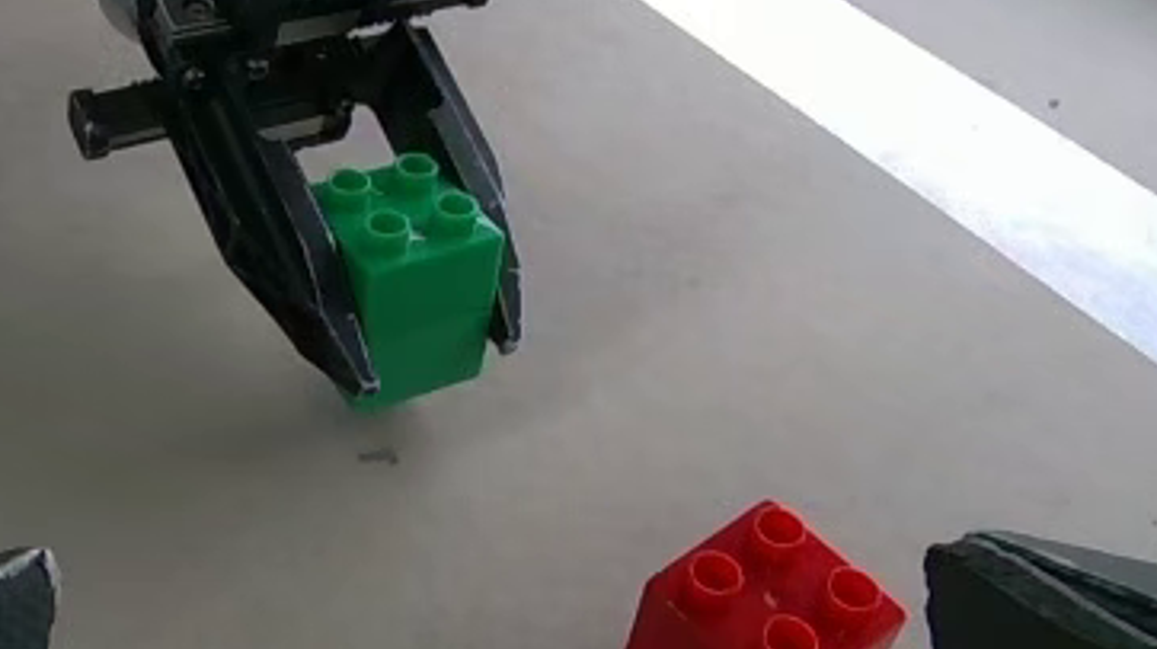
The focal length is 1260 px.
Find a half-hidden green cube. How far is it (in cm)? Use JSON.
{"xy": [423, 250], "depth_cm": 22.8}
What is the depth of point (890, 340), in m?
0.286
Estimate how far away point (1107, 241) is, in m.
0.314
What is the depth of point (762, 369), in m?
0.278
